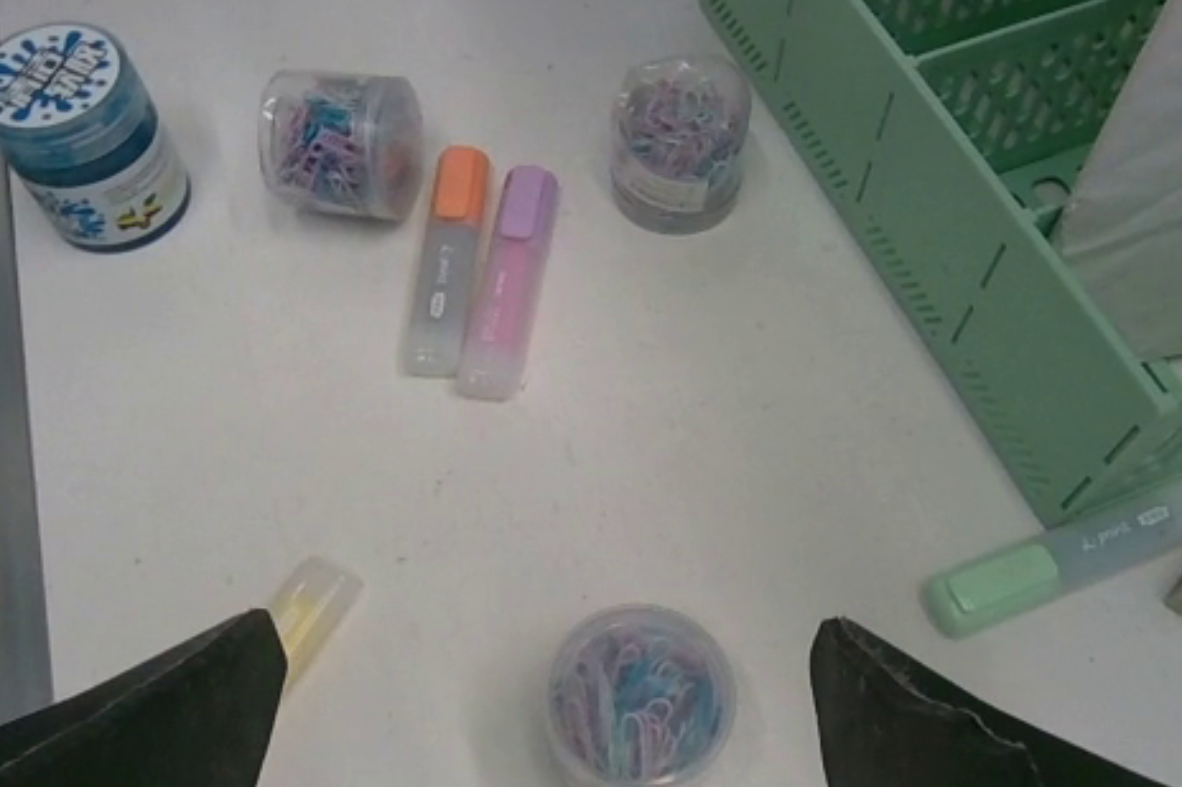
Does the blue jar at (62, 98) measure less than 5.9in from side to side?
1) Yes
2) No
1

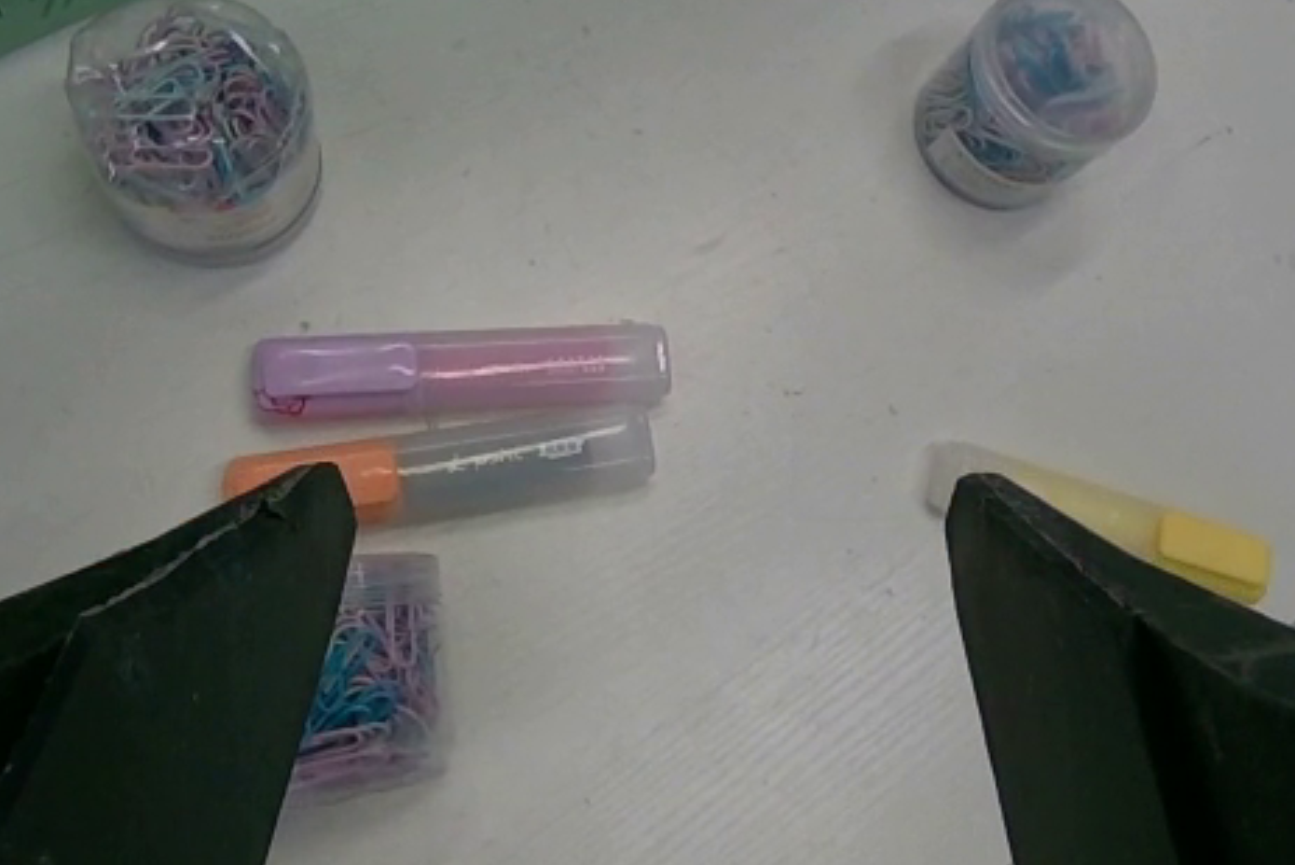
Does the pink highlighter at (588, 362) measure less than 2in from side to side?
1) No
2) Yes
2

